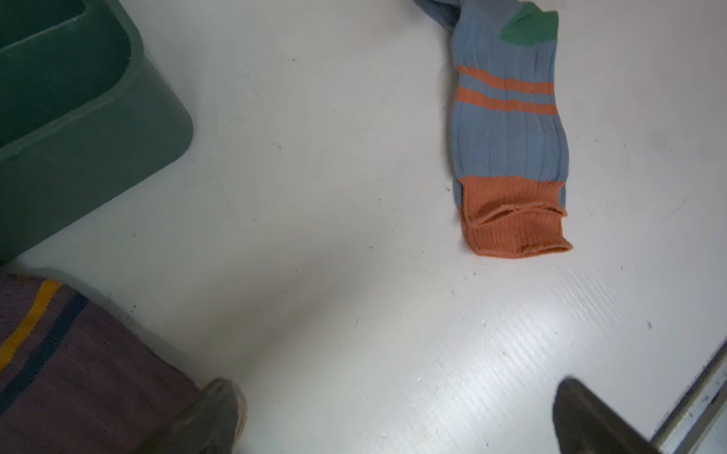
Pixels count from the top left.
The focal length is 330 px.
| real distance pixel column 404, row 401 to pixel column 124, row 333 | 17.6 centimeters |
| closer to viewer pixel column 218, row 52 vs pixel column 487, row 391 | pixel column 487, row 391 |
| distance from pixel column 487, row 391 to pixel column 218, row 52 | 30.6 centimeters |
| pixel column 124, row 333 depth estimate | 21.4 centimeters |
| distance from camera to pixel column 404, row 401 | 21.9 centimeters |
